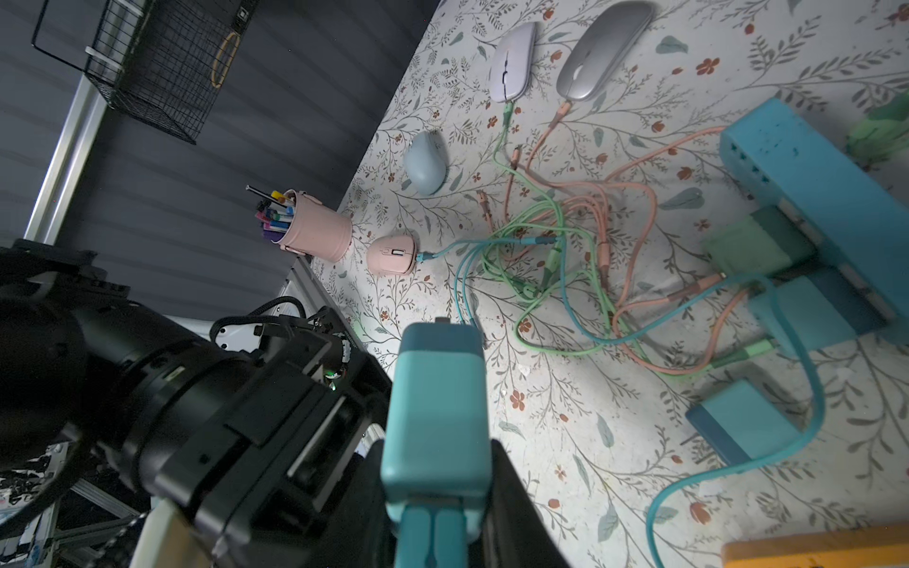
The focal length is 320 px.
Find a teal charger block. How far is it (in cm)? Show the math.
Pixel: (435, 393)
Endpoints: (431, 507), (457, 324)
Size in pixels = √((457 − 431)² + (507 − 324)²) = 185 px
Physical size ≈ 5.2 cm
Depth = focal length × physical size ÷ size in pixels = 320 × 5.2 ÷ 185 = 9.0 cm
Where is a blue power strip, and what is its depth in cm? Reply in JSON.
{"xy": [811, 186], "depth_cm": 19.7}
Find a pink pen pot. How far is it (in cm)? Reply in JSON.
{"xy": [320, 231], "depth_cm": 57.2}
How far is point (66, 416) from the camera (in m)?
0.109
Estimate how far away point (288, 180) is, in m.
0.656
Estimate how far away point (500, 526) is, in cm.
6.7
